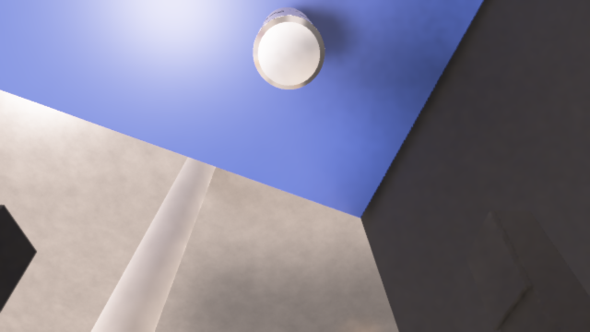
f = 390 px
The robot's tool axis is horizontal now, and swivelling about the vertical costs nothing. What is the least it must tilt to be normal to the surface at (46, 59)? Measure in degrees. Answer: ~90°
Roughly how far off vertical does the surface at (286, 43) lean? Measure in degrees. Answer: ~90°
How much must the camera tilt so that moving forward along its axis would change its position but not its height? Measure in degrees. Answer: ~65°
